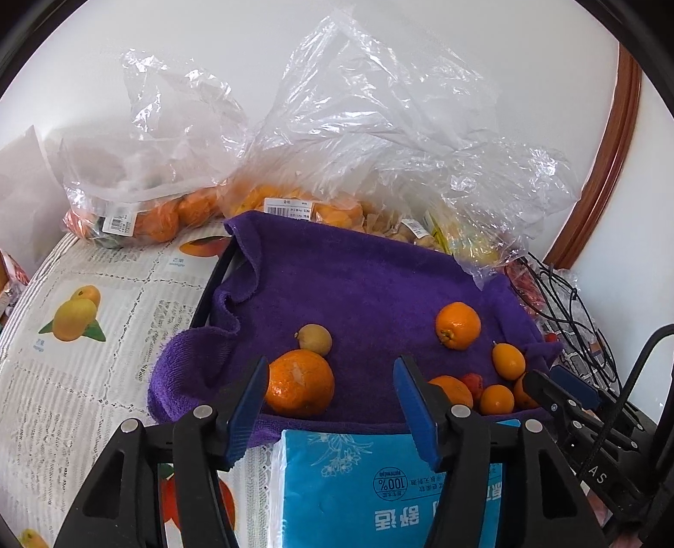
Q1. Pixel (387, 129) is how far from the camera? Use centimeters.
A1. 12.5 cm

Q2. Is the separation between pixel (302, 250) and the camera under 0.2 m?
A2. no

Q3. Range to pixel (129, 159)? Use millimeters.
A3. 154 mm

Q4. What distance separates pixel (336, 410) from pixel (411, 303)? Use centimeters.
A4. 14.6 cm

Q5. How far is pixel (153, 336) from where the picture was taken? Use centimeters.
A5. 16.4 cm

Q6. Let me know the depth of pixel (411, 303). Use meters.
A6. 0.269 m

